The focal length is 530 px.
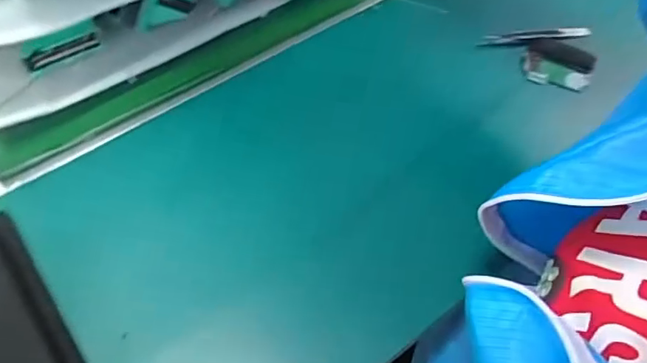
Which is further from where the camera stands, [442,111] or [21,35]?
[442,111]

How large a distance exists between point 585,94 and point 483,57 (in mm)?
108

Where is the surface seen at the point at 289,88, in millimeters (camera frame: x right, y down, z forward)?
(-35, -96, 543)

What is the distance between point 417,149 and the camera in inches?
21.37

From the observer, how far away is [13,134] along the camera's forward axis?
445 millimetres

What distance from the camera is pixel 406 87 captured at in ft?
1.83

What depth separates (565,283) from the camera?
30.9 centimetres

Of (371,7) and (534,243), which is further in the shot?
(371,7)

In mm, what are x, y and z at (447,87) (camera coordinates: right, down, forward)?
(130, -99, 555)

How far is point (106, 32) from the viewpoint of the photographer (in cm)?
49.2

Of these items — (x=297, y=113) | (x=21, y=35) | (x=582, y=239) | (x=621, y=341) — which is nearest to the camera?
(x=621, y=341)

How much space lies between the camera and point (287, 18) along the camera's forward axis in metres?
0.56

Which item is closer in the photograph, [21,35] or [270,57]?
[21,35]

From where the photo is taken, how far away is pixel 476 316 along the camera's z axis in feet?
0.93

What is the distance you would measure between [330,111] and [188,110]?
0.14 meters

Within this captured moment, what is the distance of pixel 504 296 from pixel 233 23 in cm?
39.8

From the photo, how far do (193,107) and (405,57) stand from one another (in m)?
0.23

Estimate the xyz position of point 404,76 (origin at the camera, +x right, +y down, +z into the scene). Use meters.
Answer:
(0.087, -0.113, 0.564)

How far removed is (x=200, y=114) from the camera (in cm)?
50.9

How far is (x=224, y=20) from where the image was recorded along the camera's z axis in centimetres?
54.0

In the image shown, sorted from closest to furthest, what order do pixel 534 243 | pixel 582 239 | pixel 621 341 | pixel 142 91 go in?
1. pixel 621 341
2. pixel 582 239
3. pixel 534 243
4. pixel 142 91

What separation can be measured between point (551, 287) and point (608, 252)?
40 millimetres

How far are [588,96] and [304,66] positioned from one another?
29.0cm
